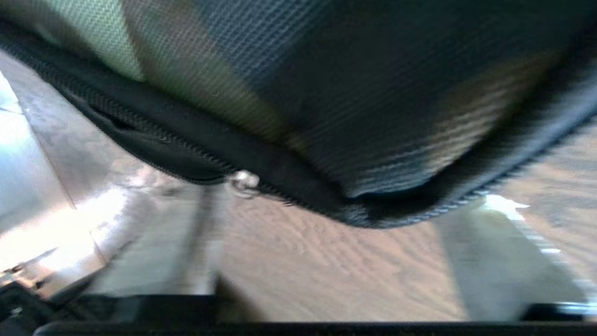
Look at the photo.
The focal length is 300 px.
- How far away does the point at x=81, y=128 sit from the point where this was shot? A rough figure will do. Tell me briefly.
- Somewhere near 474 millimeters.
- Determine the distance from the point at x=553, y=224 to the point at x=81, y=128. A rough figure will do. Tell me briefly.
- ~590 millimeters
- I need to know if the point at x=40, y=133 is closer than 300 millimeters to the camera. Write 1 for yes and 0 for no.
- 0
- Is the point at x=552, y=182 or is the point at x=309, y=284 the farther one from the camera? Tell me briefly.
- I'd go with the point at x=309, y=284.
